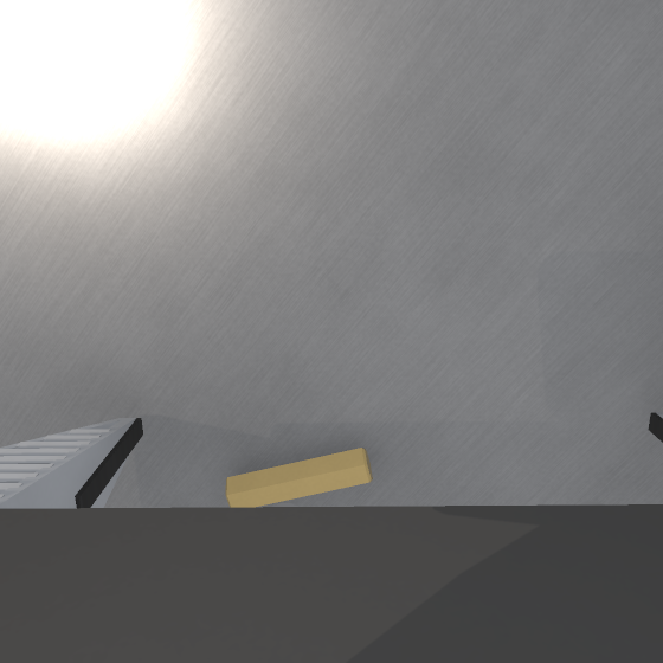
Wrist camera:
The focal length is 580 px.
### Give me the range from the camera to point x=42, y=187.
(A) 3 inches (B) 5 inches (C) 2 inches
B

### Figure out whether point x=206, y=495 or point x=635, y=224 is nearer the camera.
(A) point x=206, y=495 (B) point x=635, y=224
B

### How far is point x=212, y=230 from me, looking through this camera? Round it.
5 inches

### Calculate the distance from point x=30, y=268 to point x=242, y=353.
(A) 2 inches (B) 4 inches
A

